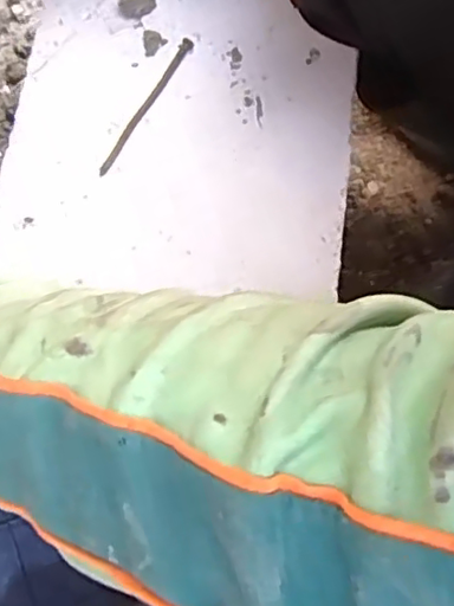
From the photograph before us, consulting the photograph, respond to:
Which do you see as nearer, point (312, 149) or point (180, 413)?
point (180, 413)

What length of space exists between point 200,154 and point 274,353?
0.833ft

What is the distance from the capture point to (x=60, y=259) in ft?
1.298

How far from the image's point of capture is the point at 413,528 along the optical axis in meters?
0.136

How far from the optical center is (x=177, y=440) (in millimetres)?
167

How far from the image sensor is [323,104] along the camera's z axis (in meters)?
0.420

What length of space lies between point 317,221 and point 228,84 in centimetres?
9.9

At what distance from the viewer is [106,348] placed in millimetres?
196

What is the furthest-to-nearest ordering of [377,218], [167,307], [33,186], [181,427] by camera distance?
[377,218] → [33,186] → [167,307] → [181,427]

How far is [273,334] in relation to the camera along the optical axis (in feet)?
0.621

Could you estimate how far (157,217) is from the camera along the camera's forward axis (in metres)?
0.406

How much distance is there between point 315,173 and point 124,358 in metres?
0.251

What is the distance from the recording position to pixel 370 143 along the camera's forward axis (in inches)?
26.06

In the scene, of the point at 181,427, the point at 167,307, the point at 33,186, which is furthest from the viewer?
the point at 33,186

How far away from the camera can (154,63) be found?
42.4cm

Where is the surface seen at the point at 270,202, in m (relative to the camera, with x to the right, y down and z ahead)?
(0.024, -0.057, 0.410)

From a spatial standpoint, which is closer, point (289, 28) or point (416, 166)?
point (289, 28)

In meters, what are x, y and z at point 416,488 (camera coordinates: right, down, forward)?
(0.036, 0.035, 0.145)

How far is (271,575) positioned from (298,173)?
0.295 metres

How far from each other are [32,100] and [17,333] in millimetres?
243

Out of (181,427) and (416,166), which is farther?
(416,166)

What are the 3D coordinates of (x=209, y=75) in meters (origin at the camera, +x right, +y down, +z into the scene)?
(-0.010, -0.136, 0.424)
